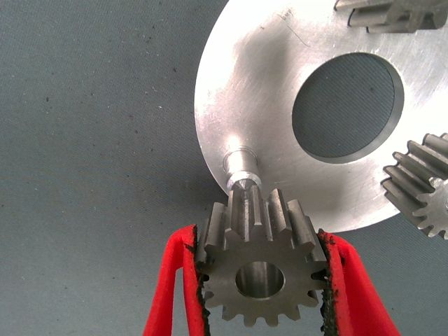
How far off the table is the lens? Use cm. 12.8 cm.
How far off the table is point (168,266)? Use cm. 7.3 cm.
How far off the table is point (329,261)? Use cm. 7.2 cm.
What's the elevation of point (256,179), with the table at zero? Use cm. 3.3 cm.
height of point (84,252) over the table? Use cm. 0.0 cm.
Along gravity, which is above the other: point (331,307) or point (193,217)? Point (331,307).
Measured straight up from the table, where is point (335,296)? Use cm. 8.2 cm.
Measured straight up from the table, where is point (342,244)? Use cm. 6.7 cm.
